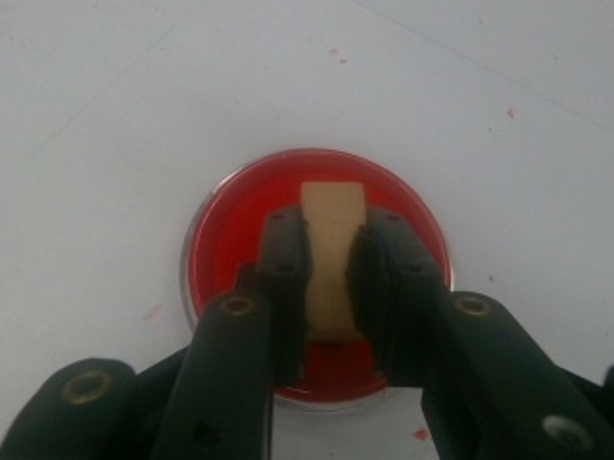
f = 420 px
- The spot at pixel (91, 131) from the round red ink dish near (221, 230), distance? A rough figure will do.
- 3 inches
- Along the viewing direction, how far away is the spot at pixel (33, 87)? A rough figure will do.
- 6 inches
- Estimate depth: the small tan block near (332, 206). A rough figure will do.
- 4 inches
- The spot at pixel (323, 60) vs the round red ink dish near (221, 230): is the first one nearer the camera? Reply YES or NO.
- NO
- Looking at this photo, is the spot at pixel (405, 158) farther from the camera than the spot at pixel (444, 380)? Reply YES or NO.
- YES
